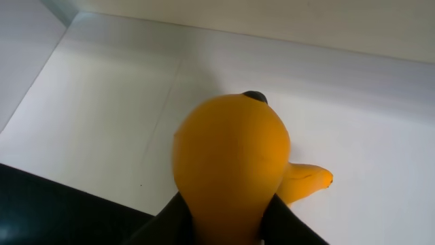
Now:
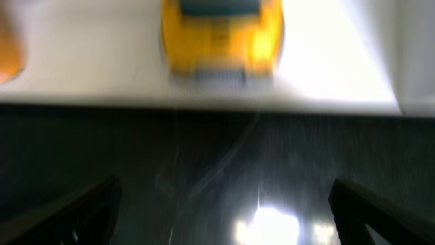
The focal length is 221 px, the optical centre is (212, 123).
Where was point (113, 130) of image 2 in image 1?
out of view
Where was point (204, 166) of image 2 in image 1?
out of view
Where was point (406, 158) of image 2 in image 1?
out of view
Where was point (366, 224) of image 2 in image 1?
on the gripper
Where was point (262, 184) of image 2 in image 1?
out of view
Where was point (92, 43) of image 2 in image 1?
[343, 227]
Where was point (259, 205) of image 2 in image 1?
out of view
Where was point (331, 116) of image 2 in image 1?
out of view
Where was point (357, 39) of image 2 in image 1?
out of view
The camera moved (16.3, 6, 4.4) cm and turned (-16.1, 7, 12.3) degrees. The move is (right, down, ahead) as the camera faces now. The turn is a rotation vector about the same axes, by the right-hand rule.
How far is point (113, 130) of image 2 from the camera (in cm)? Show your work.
In image 1: out of view, so can't triangulate
Depth by eye ≈ 23.3 cm
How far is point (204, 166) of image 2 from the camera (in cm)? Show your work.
In image 1: out of view, so can't triangulate
Depth by eye ≈ 22.6 cm
